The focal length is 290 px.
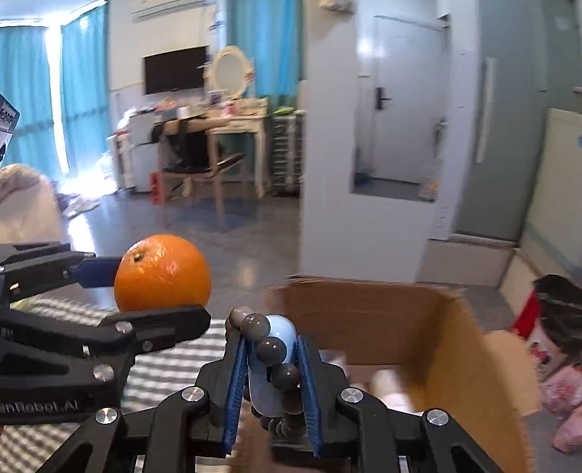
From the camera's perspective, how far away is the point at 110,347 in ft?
0.272

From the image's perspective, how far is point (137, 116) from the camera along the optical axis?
2.229 meters

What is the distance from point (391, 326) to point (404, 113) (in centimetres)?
265.6

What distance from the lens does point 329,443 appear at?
0.196ft

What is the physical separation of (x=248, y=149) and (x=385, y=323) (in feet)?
7.325

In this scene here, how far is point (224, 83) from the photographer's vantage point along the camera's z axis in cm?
232.3

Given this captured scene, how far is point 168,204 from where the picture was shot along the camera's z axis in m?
2.271

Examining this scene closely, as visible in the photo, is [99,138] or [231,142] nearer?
[231,142]

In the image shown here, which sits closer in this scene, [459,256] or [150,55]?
[459,256]

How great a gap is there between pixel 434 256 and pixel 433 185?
36.1 centimetres

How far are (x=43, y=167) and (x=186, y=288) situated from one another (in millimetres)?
3875

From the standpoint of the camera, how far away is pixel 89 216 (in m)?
2.117

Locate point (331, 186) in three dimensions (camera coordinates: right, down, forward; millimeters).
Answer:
(172, -214, 1199)

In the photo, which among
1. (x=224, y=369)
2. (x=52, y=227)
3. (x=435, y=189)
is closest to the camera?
(x=224, y=369)

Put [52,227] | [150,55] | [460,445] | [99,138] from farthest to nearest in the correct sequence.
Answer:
[99,138] → [150,55] → [52,227] → [460,445]

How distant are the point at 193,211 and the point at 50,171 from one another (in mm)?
2378

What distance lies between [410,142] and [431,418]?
2922mm

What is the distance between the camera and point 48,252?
12.8 centimetres

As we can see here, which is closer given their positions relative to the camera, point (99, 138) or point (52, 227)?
point (52, 227)

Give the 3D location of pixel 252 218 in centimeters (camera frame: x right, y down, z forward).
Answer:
(-27.2, -13.0, 202.9)

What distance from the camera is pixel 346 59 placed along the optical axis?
3.102 feet

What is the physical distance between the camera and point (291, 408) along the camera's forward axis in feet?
0.355

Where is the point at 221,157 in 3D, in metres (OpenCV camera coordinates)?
(-0.450, -0.527, 1.806)
